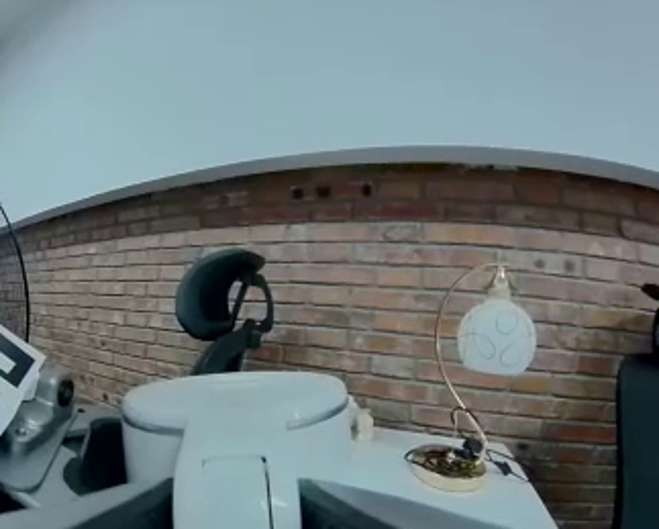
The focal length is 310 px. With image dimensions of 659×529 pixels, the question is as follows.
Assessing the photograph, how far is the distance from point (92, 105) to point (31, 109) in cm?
60.0

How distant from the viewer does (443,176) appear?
77.6 centimetres

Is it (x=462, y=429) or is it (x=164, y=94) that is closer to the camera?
(x=462, y=429)

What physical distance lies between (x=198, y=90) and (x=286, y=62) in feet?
0.881

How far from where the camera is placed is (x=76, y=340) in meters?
1.063

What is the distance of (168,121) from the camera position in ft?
2.728

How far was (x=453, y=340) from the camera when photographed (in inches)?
29.27

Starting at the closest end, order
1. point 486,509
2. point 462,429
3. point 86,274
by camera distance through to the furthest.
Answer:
point 486,509 → point 462,429 → point 86,274

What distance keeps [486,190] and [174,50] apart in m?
0.984

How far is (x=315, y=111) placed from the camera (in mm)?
727

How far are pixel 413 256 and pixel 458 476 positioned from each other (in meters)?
0.496

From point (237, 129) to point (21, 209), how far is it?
118.0 cm

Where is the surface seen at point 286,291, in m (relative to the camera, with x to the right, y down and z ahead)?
(-0.116, 0.071, 0.848)

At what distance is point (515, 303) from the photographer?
49.3 cm

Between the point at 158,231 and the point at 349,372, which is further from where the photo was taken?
the point at 158,231

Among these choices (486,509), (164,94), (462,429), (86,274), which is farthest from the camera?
(86,274)

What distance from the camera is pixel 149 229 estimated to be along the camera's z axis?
967mm

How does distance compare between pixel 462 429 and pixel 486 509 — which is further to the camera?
pixel 462 429

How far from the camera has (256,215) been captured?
883 mm

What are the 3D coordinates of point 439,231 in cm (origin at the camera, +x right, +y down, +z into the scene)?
(26.7, -8.2, 77.3)

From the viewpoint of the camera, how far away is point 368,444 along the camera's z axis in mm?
567

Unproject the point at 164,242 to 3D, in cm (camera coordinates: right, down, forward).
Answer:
(-55.0, -9.5, 95.3)

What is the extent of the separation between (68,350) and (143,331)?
59.6 centimetres
